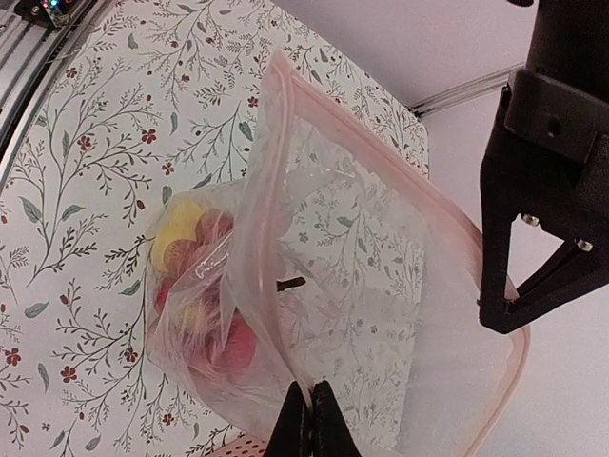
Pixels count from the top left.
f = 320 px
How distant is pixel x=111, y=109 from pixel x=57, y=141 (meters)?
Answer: 0.074 m
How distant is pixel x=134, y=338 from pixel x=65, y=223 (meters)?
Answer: 0.141 m
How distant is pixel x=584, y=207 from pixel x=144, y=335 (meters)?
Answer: 0.368 m
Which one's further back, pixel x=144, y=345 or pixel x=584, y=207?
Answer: Pixel x=144, y=345
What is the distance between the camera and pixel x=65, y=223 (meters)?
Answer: 0.268 m
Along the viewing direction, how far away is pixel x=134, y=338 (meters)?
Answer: 0.299 m
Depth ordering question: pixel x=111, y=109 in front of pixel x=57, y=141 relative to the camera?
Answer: Nope
